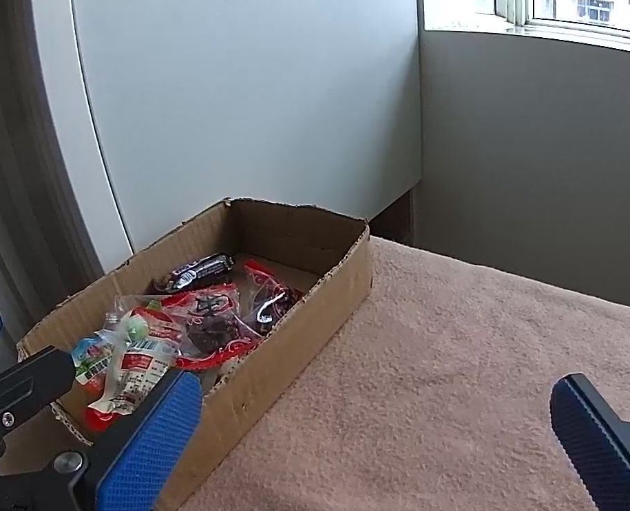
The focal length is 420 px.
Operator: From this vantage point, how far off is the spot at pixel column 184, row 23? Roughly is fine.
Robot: 14 inches, roughly.
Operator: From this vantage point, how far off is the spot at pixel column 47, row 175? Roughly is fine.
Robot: 16 inches, roughly.
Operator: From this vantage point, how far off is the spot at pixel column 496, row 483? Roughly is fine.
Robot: 8 inches, roughly.
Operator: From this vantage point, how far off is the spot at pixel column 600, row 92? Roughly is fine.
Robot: 21 inches, roughly.
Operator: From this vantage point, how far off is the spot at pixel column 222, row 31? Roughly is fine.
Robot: 16 inches, roughly.
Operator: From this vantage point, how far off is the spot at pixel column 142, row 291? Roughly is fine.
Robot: 14 inches, roughly.
